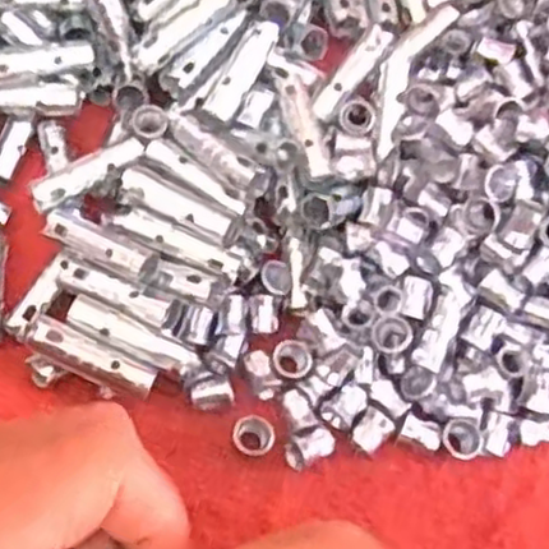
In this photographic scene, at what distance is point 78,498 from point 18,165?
5.78 inches

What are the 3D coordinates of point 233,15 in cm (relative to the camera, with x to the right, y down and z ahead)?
(-1.4, -8.7, 28.9)

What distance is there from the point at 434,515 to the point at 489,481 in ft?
0.067

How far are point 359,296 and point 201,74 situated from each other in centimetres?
9.0

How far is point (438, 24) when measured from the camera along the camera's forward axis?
31.1 cm

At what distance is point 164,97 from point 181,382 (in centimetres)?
9.5

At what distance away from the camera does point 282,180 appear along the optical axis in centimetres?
28.0

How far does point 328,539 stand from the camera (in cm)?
17.9

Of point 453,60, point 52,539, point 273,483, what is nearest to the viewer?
point 52,539

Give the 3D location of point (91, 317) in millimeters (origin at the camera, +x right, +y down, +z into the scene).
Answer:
(-54, 13, 256)

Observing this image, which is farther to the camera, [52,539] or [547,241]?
[547,241]

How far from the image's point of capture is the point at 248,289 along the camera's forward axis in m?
0.280

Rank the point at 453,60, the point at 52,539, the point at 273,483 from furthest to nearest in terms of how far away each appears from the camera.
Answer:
1. the point at 453,60
2. the point at 273,483
3. the point at 52,539

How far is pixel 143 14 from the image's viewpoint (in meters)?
0.290

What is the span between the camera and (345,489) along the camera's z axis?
0.863ft

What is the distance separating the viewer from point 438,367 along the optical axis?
26.9 cm

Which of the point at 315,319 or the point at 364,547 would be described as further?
the point at 315,319

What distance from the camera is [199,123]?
28.0 centimetres

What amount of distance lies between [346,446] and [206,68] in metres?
0.128

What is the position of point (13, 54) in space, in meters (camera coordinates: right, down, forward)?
(-0.086, -0.072, 0.277)

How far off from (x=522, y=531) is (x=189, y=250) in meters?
0.127

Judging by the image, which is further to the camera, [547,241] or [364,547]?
[547,241]

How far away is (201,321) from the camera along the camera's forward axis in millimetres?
274
